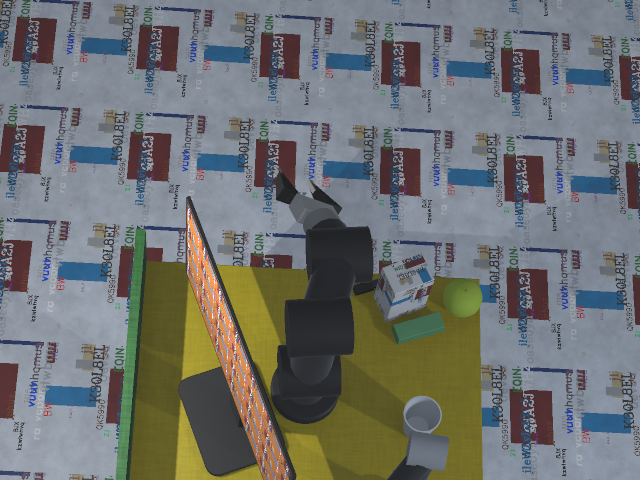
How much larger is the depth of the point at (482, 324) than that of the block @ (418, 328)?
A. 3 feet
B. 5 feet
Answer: A
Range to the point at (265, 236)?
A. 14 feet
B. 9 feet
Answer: A
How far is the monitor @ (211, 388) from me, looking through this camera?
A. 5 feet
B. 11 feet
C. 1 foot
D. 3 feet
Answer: B
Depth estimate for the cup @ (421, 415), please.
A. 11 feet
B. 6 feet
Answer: A
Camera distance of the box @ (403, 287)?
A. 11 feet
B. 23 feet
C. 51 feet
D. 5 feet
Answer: A
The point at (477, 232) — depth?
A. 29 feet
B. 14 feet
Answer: B
